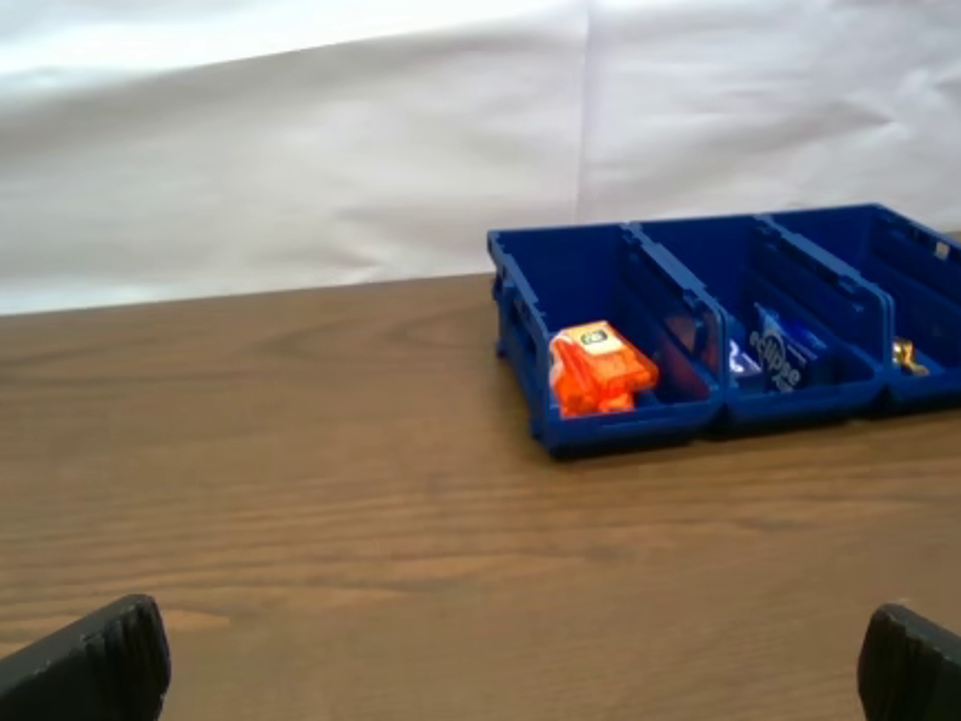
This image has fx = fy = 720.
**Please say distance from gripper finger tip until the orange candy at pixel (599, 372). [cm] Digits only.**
31.9

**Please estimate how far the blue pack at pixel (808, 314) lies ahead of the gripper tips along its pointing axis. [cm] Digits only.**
37.1

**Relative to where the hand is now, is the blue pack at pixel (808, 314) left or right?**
right

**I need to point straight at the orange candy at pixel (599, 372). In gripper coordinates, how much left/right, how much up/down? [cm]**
right: 3.8 and down: 10.3

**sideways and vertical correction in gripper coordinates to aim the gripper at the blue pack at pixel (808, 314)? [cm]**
right: 17.4 and down: 9.3

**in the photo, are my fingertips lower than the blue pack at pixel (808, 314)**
yes

